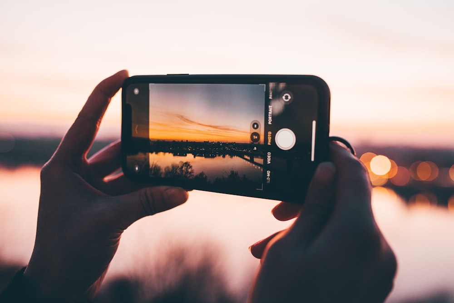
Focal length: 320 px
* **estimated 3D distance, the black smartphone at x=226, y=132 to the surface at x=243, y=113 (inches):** 0.7
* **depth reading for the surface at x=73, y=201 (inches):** 9.8
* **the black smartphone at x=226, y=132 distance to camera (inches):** 9.3
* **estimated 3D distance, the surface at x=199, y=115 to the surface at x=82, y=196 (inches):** 4.3
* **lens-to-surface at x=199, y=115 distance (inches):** 9.5
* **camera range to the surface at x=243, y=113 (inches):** 9.2
